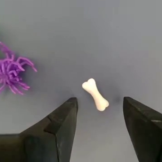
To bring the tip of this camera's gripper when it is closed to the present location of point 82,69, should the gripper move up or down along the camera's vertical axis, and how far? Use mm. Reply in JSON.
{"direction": "up", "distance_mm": 26}

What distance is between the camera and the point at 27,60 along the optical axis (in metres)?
0.094

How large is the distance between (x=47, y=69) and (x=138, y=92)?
69mm

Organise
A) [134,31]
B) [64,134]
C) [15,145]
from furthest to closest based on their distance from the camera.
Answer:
[134,31], [64,134], [15,145]

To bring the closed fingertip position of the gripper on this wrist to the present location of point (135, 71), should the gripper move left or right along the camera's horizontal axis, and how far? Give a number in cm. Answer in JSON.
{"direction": "right", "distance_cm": 2.6}

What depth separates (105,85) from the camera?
106 mm

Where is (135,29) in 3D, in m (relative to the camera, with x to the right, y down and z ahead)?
(0.036, -0.034, 0.097)

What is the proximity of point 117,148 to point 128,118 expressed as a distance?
44 millimetres

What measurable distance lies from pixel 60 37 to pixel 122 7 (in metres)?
0.043

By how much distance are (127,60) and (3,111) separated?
94 mm

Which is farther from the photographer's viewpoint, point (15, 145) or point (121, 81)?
point (121, 81)

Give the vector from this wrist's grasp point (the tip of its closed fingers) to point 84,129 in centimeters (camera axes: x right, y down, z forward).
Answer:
(-1.0, 1.9, 0.6)

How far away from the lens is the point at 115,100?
11.0 cm

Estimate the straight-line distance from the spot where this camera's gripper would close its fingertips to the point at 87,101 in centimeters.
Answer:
0.8

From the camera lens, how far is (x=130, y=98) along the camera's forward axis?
100 mm

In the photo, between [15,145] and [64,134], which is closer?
[15,145]

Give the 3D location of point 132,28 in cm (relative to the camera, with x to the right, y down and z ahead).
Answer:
(3.4, -3.5, 9.7)

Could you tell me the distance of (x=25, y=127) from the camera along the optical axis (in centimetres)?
11.0

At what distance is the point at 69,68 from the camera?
100 mm

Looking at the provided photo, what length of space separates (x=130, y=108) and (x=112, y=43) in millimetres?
43

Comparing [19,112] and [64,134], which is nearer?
[64,134]

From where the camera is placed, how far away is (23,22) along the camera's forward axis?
0.090 metres

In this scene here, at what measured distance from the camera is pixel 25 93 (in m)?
0.103

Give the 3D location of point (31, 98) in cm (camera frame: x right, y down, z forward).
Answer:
(-3.5, 1.2, 10.4)

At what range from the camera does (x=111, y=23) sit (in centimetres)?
9.4

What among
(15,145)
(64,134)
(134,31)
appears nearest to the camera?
(15,145)
